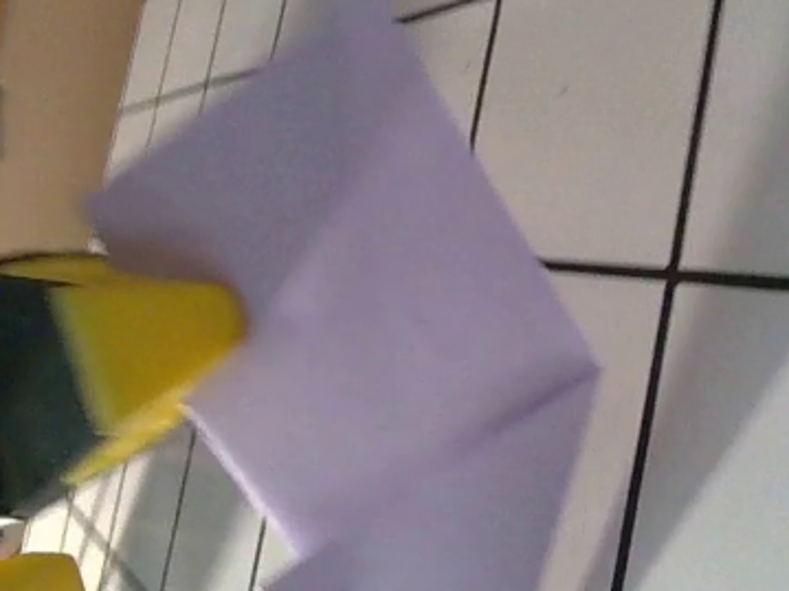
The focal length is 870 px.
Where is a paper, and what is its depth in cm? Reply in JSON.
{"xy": [379, 372], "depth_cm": 19.7}
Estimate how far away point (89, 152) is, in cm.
77.3
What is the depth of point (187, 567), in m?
0.439
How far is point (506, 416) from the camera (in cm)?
19.8
